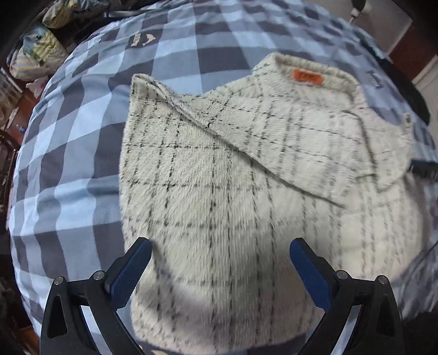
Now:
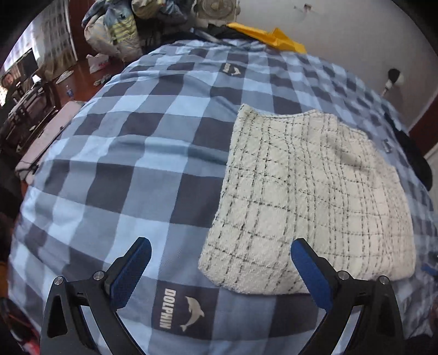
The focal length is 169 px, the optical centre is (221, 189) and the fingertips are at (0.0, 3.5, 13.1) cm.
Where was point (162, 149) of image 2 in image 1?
[71, 197]
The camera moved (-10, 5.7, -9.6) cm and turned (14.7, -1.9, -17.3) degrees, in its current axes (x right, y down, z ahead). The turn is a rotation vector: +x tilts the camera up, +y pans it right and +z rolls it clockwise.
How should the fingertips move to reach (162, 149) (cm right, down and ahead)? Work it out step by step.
Same point in image 1: (71, 197)
Lens distortion: too large to triangulate
Depth ≈ 26.0 cm
Right of the camera ≈ -9.8 cm
Down from the camera ≈ -6.5 cm
From the fingertips = (right, down, depth) − fingertips = (-9.8, -6.5, 26.0) − (0.0, 3.5, 13.1) = (-9.8, -10.0, 12.9) cm
Would closing now pinch that exact spot? no
